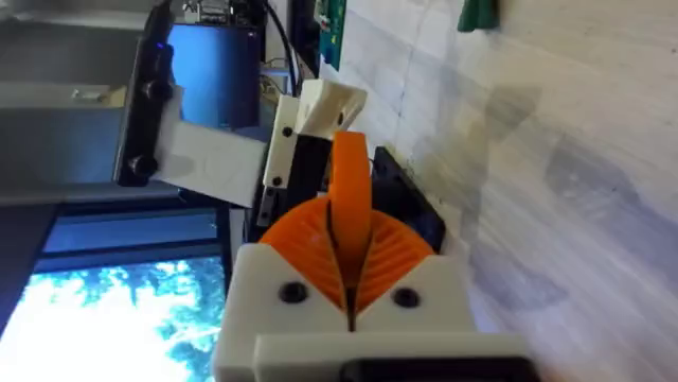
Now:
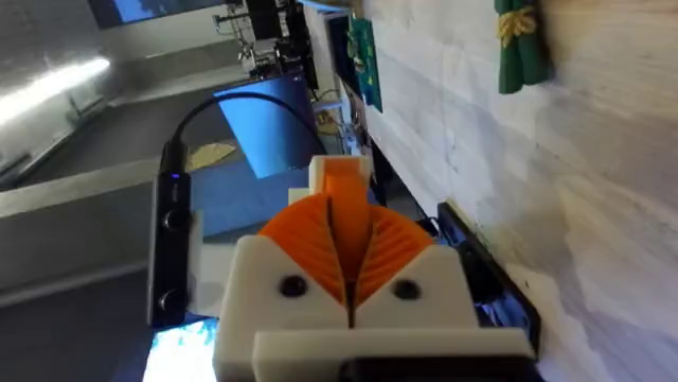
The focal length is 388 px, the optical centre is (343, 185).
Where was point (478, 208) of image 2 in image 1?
[414, 146]
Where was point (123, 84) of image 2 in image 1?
[40, 0]
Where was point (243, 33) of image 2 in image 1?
out of view
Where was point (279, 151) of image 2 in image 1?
[216, 102]
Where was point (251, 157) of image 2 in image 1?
[186, 101]
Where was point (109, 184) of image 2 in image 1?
[3, 101]
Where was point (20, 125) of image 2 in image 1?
out of view
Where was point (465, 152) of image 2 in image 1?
[413, 98]
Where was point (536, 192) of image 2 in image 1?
[466, 123]
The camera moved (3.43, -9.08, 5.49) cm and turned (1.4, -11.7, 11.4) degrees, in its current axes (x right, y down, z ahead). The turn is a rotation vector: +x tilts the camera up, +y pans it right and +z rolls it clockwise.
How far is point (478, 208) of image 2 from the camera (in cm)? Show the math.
Match in image 1: (414, 146)
Lens distortion: small
Corrected for the turn = (414, 146) rotated by (-1.4, 11.7, -11.4) degrees = (490, 131)
Disparity in y = 131 - 208 = -77 px
Pixels from centre = 131 - 185 = -54 px
Depth = (focal length * move down - pixels from centre * move ahead) / disparity = (388 * (-9.08) - (-54) * 5.49) / (-77) = (-3523.04 - (-296.46)) / (-77) = -3226.58 / (-77) = 41.9 cm
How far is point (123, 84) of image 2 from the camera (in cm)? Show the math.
Match in image 1: (40, 0)
Lens distortion: small
Corrected for the turn = (40, 0) rotated by (-1.4, 11.7, -11.4) degrees = (129, 82)
Disparity in x = 129 - 123 = 6 px, too small to triangulate
Depth by eye: about 608.2 cm
